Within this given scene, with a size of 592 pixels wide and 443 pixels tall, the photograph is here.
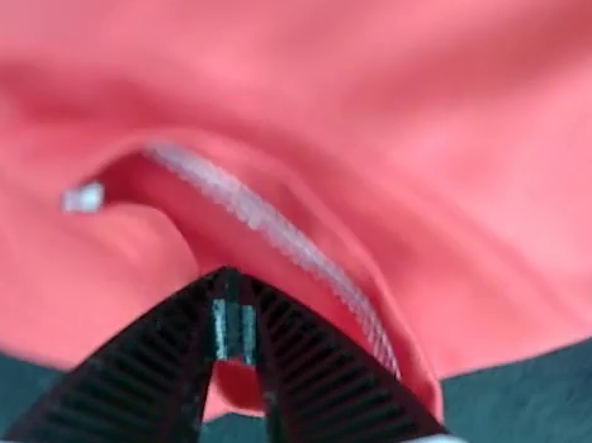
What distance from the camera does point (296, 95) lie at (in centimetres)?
11.0

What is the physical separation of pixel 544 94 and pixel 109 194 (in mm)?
93

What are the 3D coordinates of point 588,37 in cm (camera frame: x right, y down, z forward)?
(5.2, -3.3, 10.3)

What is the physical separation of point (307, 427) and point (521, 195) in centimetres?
6.5

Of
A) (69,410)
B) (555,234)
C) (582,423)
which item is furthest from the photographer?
(582,423)

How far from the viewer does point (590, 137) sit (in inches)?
4.49

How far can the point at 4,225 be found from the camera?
135 millimetres

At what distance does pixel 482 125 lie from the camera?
112mm

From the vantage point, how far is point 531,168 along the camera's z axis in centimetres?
11.6

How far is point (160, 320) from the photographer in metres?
0.111

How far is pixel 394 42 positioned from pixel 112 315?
0.098 metres

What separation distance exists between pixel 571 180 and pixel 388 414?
2.48 inches

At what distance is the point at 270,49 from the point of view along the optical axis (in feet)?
0.351

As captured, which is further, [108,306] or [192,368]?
[108,306]

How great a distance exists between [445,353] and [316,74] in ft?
0.267

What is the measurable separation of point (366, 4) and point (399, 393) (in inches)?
2.70

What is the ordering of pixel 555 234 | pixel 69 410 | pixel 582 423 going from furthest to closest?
pixel 582 423 > pixel 555 234 > pixel 69 410

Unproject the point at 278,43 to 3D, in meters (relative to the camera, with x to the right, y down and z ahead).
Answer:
(-0.003, -0.034, 0.107)

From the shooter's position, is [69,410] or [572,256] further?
[572,256]

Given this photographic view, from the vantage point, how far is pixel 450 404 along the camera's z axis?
0.172 metres

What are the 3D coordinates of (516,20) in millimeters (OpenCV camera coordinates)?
(40, -36, 104)

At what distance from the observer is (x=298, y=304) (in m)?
0.119

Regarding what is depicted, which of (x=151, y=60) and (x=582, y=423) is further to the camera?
(x=582, y=423)
